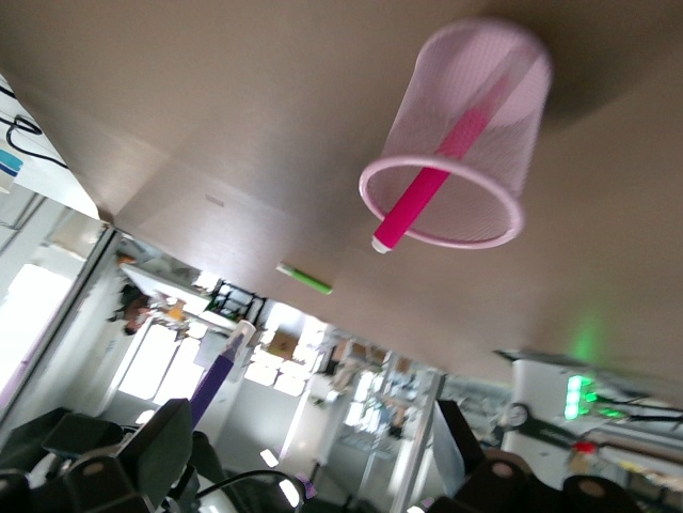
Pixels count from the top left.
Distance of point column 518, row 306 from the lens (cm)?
around 57.9 centimetres
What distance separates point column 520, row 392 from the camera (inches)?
around 31.1 inches
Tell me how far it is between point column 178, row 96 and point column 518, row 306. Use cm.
around 49.8 centimetres
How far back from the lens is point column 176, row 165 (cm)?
around 57.2 centimetres
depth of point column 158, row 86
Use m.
around 0.400 metres
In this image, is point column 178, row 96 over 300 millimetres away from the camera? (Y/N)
Y
